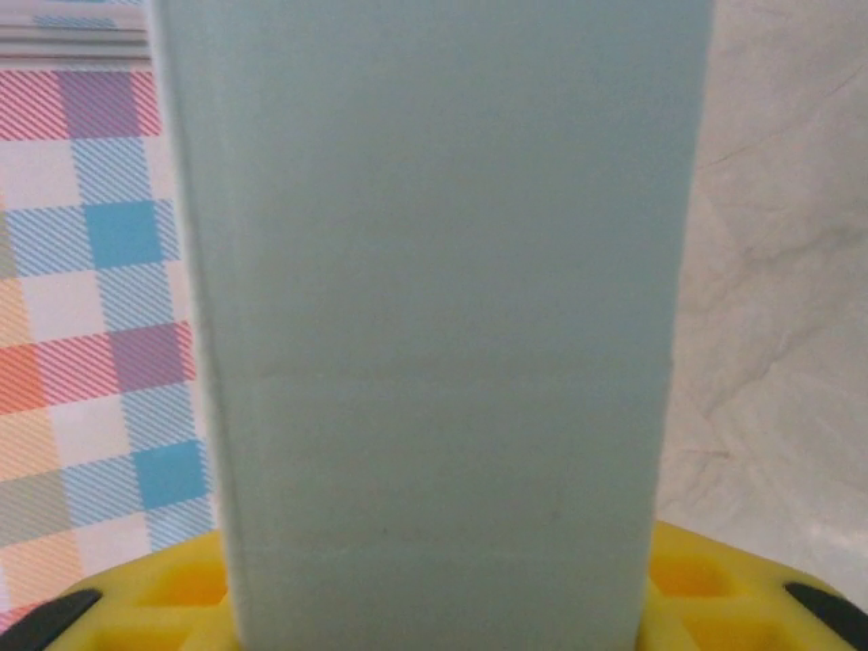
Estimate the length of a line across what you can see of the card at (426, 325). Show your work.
Physical size ≈ 5.0 cm
Edge pixels: (194, 325), (672, 325)
Size in pixels = 672 − 194 = 478 px
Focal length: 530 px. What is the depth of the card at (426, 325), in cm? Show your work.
Distance from the camera = focal length × physical size / size in pixels = 530 × 5.0 / 478 = 5.5 cm
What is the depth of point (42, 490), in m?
0.707
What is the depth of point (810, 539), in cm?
19.1
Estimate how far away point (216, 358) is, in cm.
5.6
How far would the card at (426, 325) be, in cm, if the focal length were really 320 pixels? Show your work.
Distance from the camera = focal length × physical size / size in pixels = 320 × 5.0 / 478 = 3.3 cm
